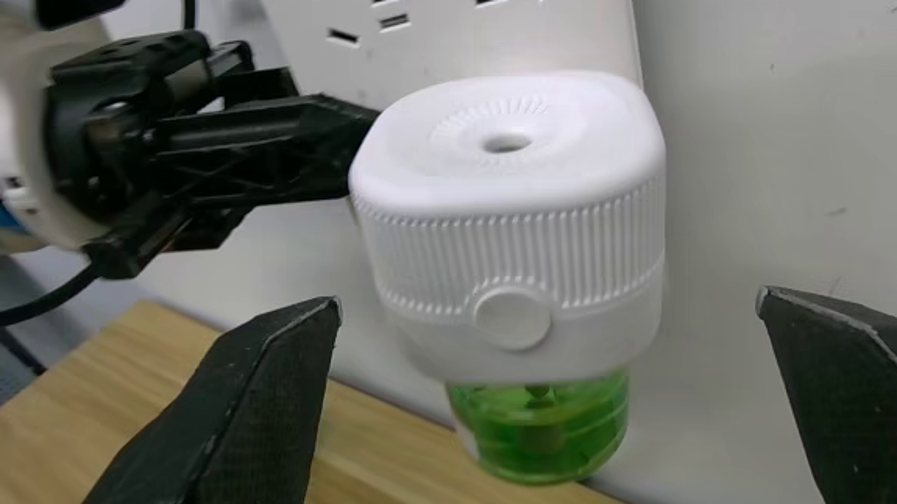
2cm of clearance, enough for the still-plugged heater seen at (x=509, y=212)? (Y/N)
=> N.
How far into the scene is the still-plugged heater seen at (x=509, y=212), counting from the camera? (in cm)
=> 9.4cm.
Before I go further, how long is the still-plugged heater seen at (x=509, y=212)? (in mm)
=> 98mm.
